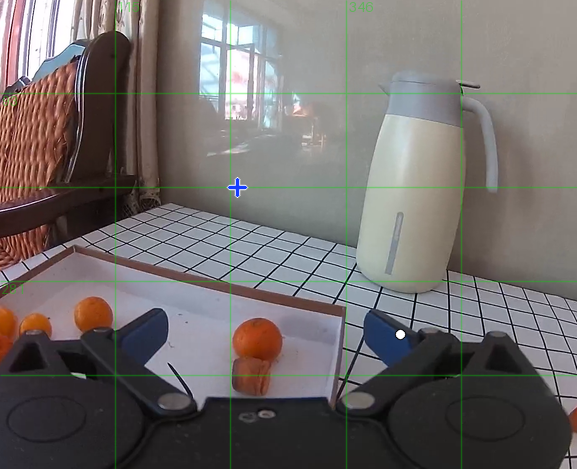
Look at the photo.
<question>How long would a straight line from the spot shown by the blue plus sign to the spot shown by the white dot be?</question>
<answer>54.9 centimetres.</answer>
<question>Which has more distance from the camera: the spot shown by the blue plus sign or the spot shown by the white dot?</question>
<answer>The spot shown by the blue plus sign.</answer>
